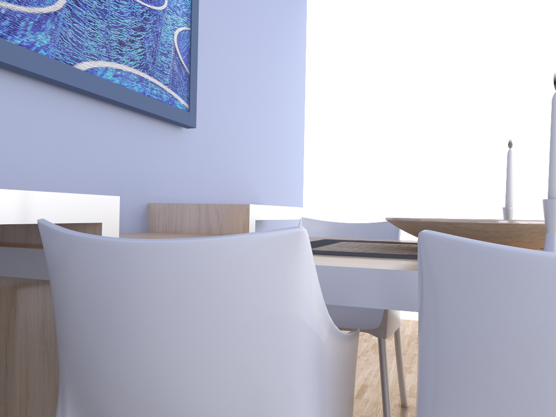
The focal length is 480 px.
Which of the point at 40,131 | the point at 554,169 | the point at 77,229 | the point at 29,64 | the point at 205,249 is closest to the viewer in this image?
the point at 205,249

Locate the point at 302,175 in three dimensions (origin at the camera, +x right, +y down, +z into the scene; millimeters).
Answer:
(202, -274, 4021)

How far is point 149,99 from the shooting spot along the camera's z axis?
1883 mm

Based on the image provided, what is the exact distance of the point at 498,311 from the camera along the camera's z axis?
1.65ft

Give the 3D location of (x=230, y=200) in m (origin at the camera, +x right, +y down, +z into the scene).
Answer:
(-0.27, -0.04, 2.74)

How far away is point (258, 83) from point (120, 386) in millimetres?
2656

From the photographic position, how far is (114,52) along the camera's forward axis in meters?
1.70

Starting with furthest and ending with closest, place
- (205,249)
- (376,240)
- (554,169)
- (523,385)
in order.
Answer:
(376,240), (554,169), (205,249), (523,385)

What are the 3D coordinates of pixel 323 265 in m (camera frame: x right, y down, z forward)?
(0.08, 0.10, 0.85)

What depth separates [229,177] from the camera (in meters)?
2.73

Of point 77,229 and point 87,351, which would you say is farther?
point 77,229

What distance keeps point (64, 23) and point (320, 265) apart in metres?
1.17

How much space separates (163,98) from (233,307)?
154 cm

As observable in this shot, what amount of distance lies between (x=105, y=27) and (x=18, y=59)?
407mm

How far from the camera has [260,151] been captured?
10.3ft

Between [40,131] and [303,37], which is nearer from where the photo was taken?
[40,131]

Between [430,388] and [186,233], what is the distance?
1.48 metres

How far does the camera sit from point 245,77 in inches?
115

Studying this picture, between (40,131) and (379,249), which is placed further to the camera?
(40,131)

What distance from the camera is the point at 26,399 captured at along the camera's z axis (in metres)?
1.15

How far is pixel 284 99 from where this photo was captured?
3573 mm

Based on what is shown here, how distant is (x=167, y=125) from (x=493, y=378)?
1.86 m

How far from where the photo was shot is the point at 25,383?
1148mm
